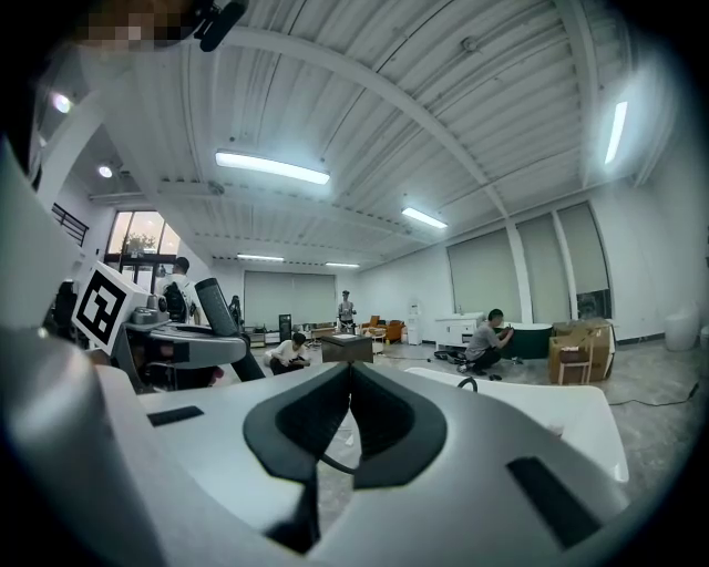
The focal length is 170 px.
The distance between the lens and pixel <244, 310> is 17 ft.
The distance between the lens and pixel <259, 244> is 13 ft.
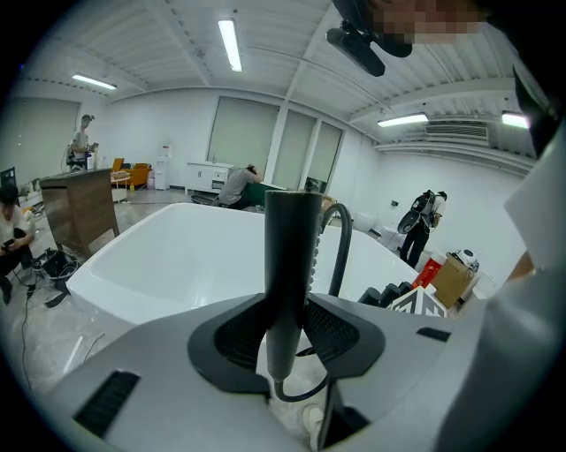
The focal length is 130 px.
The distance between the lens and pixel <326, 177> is 12 ft.
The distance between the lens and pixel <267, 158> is 11 ft.
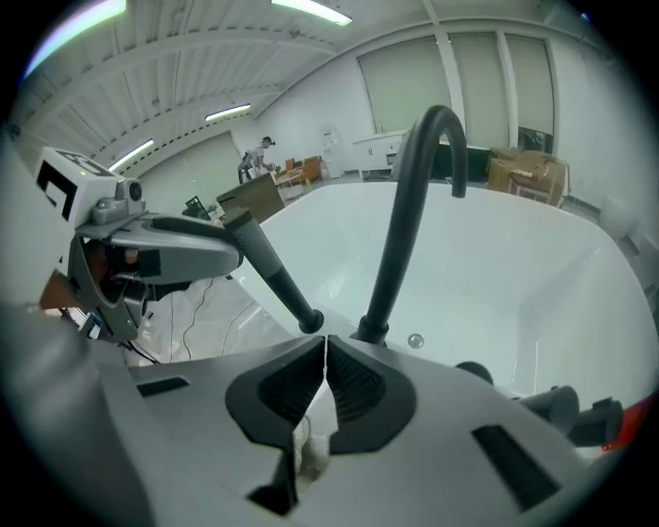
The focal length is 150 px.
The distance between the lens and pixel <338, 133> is 10 ft.
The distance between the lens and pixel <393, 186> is 2 ft.
